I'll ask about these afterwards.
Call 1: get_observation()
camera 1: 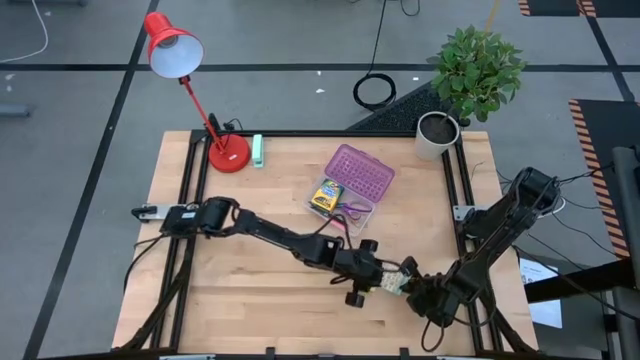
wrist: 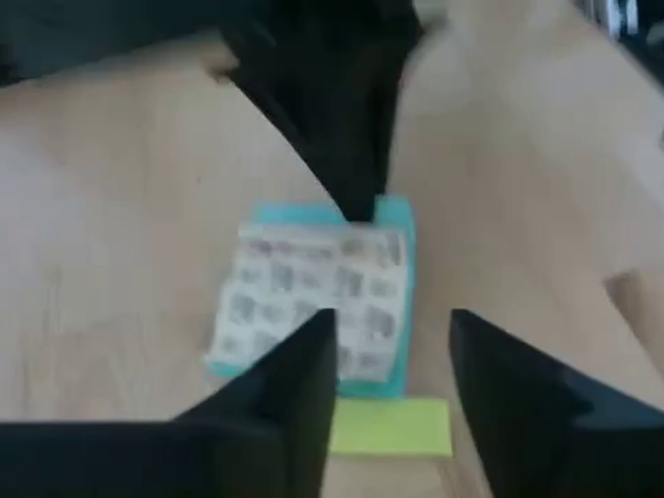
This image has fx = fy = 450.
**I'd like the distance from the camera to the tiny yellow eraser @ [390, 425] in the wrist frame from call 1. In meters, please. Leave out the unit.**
0.164

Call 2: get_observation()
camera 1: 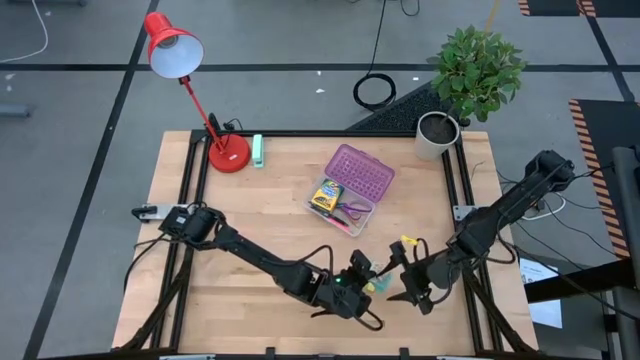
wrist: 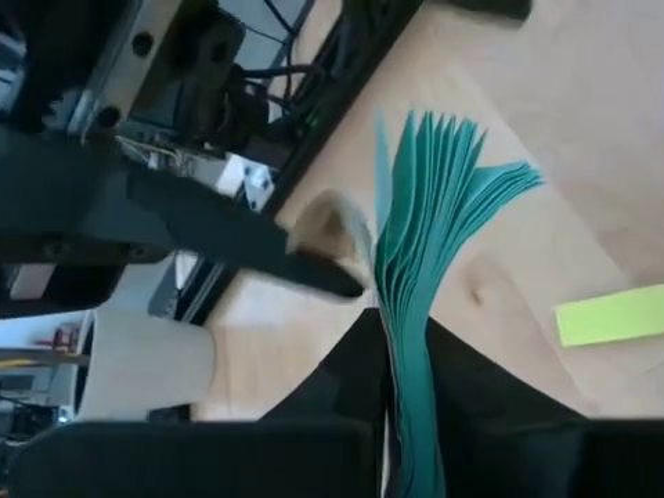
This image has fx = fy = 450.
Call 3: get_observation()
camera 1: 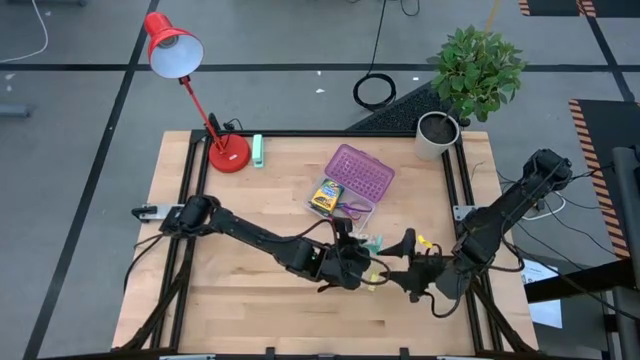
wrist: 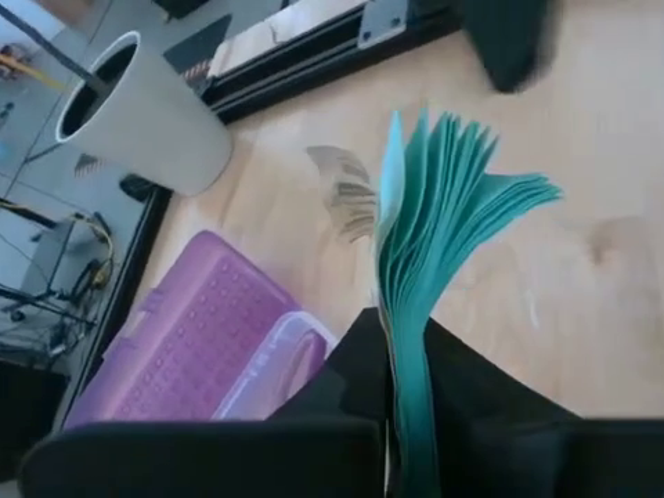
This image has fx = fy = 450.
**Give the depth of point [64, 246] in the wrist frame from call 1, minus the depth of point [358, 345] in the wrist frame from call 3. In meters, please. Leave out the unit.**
0.148

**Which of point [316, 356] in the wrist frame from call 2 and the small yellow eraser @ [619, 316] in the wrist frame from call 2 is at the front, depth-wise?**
small yellow eraser @ [619, 316] in the wrist frame from call 2

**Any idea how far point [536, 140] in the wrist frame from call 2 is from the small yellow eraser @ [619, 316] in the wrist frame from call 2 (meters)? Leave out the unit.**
0.105

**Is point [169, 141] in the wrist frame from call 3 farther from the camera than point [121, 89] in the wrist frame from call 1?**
Yes.

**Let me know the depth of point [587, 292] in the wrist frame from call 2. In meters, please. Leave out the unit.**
0.203

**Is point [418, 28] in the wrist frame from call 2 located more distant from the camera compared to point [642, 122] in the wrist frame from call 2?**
Yes.

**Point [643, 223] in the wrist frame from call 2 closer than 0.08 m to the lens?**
No.

